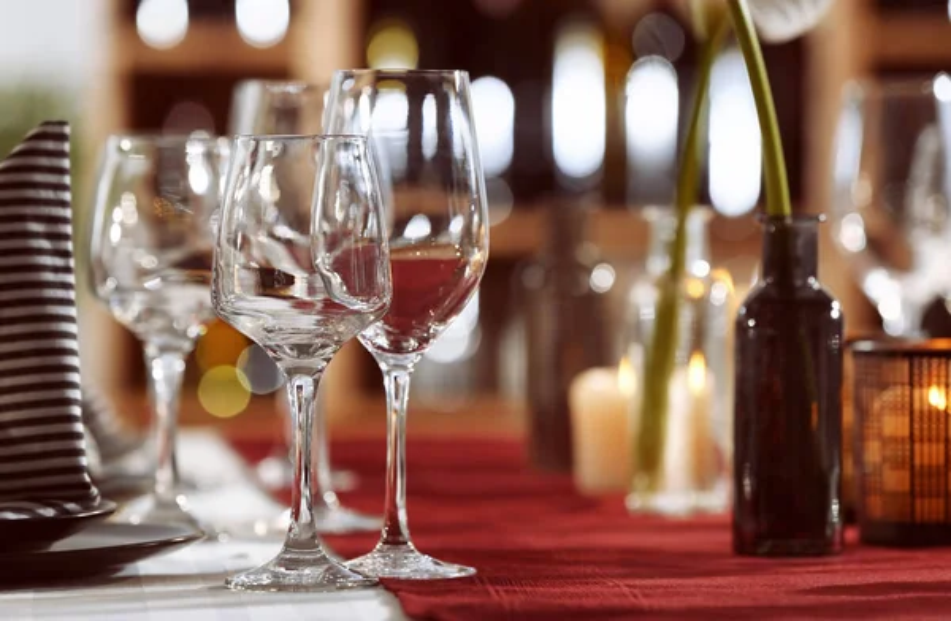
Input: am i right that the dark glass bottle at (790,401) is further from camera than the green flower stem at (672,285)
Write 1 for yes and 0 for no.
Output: 0
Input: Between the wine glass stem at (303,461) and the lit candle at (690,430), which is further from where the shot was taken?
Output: The lit candle.
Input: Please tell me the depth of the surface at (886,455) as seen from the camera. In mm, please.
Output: Approx. 1156 millimetres.
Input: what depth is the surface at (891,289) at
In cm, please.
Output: Approx. 138.6 centimetres.
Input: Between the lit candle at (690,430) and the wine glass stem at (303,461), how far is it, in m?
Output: Approx. 0.372 metres.
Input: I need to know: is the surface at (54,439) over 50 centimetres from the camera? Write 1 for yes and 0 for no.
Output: 1
